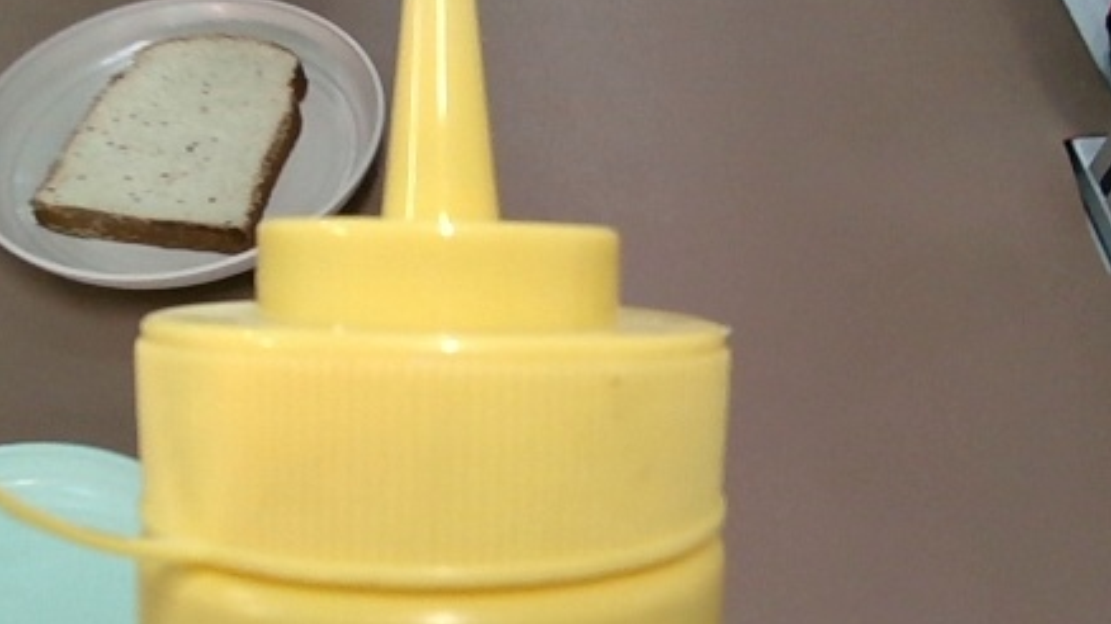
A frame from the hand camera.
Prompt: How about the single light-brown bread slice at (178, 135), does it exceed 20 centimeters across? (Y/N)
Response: N

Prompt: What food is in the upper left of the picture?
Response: A slice of bread

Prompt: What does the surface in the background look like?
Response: A plain, brownish surface

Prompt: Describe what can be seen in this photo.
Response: A yellow squeeze bottle with a pointed nozzle fills much of the view, close to the camera. Behind it, a slice of bread sits on a pale plate, and part of a mint-coloured dish shows at the lower left. The edges of some dark and light objects are just visible on the right.

